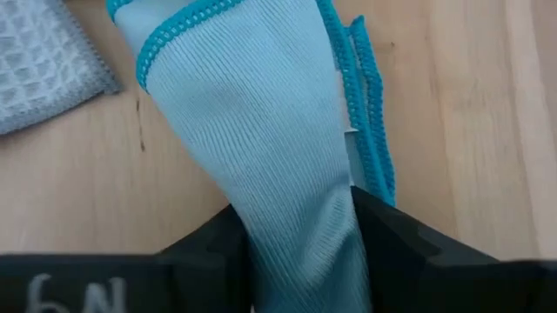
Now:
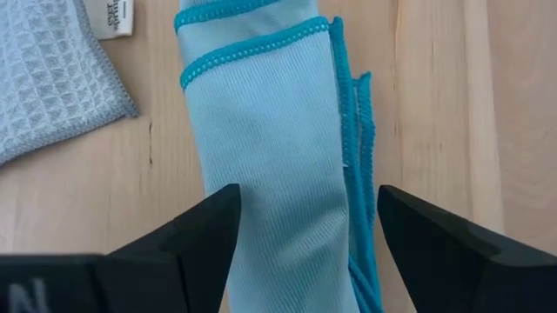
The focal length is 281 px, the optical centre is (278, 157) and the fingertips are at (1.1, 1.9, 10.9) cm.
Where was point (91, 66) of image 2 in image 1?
[53, 30]
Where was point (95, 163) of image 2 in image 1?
[70, 155]
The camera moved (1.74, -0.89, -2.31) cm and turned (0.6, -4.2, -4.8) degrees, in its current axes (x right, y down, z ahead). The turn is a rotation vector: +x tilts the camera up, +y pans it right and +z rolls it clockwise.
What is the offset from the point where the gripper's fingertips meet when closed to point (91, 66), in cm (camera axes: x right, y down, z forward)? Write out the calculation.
Match in image 1: (53, 30)
Lens distortion: small
Without the rotation = (53, 30) rotated by (-0.6, 4.2, 4.8) degrees = (96, 23)
Parallax in y = 23 - 66 = -43 px
Pixels from centre = 23 - 157 = -134 px
Depth = (focal length · move down - pixels from centre · move ahead) / parallax = (281 · (-0.89) - (-134) · (-2.31)) / (-43) = (-250.09 - 309.54) / (-43) = -559.63 / (-43) = 13.0 cm
Right of the camera = (x - centre x) · depth / focal length = (91 - 278) · 13.0 / 281 = -8.7 cm
Down from the camera = (y - centre y) · depth / focal length = (66 - 157) · 13.0 / 281 = -4.2 cm
Offset = (right, down, depth) - fingertips = (-8.7, -4.2, 13.0) - (1.1, 1.9, 10.9) = (-9.8, -6.1, 2.1) cm
If I closed now, would that point be between the fingertips? no
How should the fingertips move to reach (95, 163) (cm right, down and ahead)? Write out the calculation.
Match in image 1: (70, 155)
Lens distortion: small
Without the rotation = (70, 155) rotated by (-0.6, 4.2, 4.8) degrees = (101, 142)
Parallax in y = 142 - 163 = -21 px
Pixels from centre = 142 - 157 = -15 px
Depth = (focal length · move down - pixels from centre · move ahead) / parallax = (281 · (-0.89) - (-15) · (-2.31)) / (-21) = (-250.09 - 34.65) / (-21) = -284.74 / (-21) = 13.6 cm
Right of the camera = (x - centre x) · depth / focal length = (95 - 278) · 13.6 / 281 = -8.9 cm
Down from the camera = (y - centre y) · depth / focal length = (163 - 157) · 13.6 / 281 = 0.3 cm
Offset = (right, down, depth) - fingertips = (-8.9, 0.3, 13.6) - (1.1, 1.9, 10.9) = (-10.0, -1.6, 2.7) cm
If I closed now, would that point be between the fingertips? no
